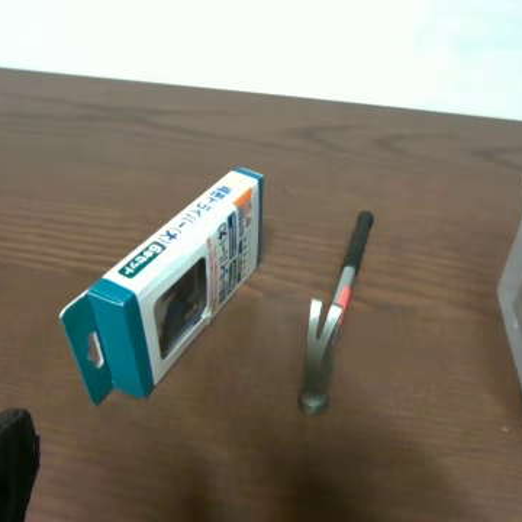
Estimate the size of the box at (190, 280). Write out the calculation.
Real size ~ 14.4 cm
Edge pixels: (81, 372), (262, 220)
Size in pixels = sqrt((262 - 81)**2 + (372 - 220)**2) = 236 px
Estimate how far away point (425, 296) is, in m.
0.341
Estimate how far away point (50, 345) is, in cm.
28.6
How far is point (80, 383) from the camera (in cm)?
26.8
